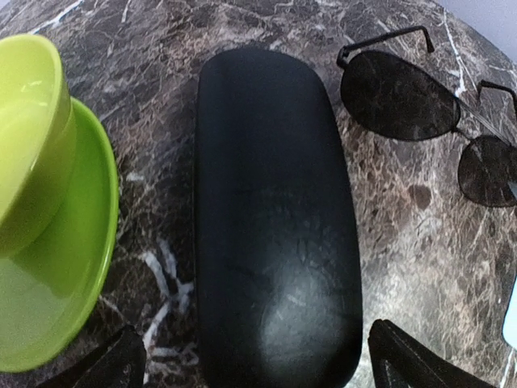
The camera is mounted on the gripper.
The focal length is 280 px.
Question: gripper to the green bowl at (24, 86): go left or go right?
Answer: Left for the green bowl at (24, 86).

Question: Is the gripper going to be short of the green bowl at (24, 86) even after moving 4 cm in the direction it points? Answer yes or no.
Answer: yes

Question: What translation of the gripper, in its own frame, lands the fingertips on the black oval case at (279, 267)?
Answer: Go 0.6 cm right, 3.2 cm up and 0.5 cm forward.

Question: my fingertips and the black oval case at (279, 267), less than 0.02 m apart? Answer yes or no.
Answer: no

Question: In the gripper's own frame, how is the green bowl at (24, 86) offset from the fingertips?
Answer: Using the gripper's own axes, the move from the fingertips to the green bowl at (24, 86) is 12.5 cm left, 9.7 cm up and 5.7 cm forward.

